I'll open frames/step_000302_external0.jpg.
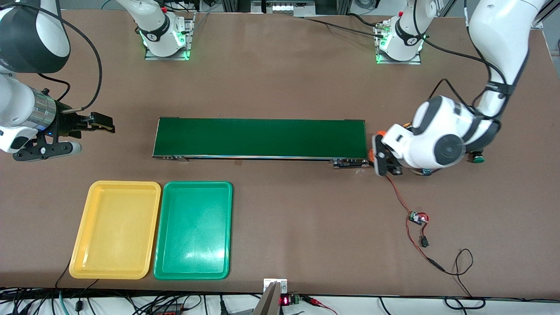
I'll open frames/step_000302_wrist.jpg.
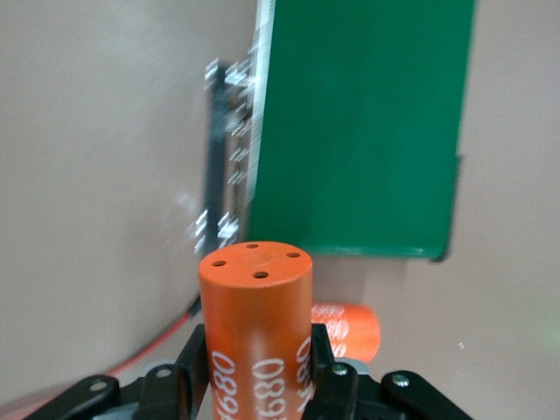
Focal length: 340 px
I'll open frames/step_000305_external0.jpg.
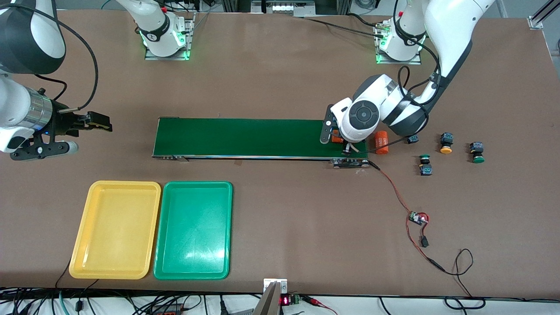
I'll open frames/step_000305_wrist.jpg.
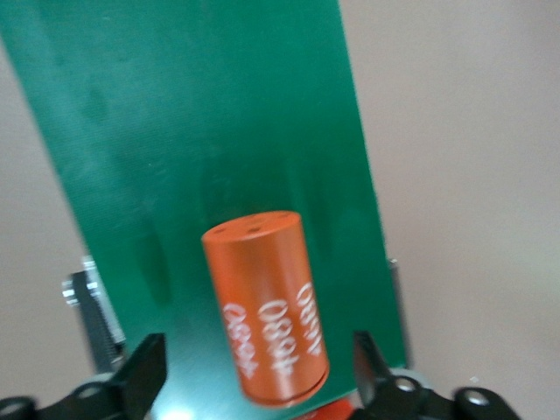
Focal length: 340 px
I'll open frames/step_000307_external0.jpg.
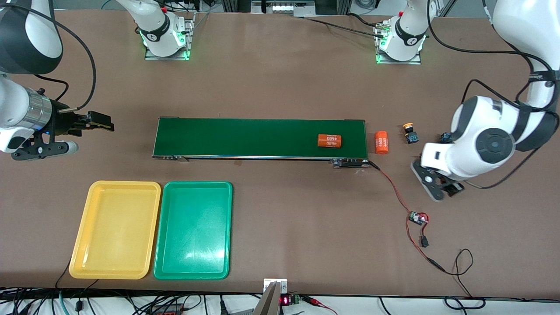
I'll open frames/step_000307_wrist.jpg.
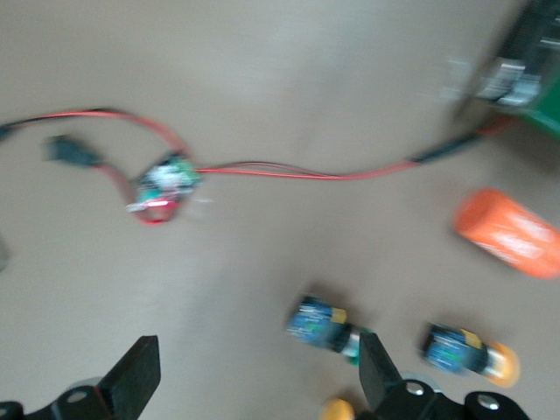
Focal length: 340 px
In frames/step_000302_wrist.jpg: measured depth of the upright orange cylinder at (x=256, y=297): 109 mm
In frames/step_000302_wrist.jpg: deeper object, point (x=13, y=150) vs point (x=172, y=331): Point (x=172, y=331)
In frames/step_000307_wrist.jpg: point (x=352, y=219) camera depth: 313 mm
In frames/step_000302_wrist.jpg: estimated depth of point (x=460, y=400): 353 mm
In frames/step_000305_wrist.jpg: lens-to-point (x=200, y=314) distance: 175 mm
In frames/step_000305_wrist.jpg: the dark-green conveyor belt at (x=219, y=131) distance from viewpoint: 162 mm
